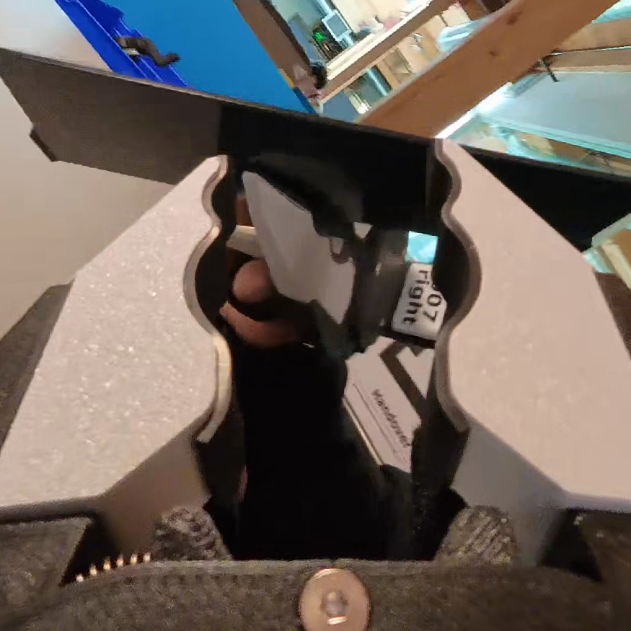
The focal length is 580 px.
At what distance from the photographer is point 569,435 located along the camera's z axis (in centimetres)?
7.1

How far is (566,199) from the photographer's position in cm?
16.3

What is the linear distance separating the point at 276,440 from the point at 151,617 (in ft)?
1.20

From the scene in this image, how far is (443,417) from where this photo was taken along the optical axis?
2.91 inches

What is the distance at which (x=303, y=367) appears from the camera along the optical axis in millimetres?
389

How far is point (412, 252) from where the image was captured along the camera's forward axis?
2.363 ft

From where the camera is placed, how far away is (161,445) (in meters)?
0.07

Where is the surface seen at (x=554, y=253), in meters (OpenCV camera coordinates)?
(0.040, -0.011, 0.095)

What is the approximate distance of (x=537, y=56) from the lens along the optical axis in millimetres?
1645

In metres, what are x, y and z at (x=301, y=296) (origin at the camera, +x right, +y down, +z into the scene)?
(-0.005, -0.010, 0.225)

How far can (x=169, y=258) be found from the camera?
9.8cm

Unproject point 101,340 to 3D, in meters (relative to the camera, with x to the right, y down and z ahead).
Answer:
(-0.030, 0.003, 0.085)

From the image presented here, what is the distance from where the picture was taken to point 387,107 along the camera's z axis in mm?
1690

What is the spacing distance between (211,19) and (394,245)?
2.302 feet
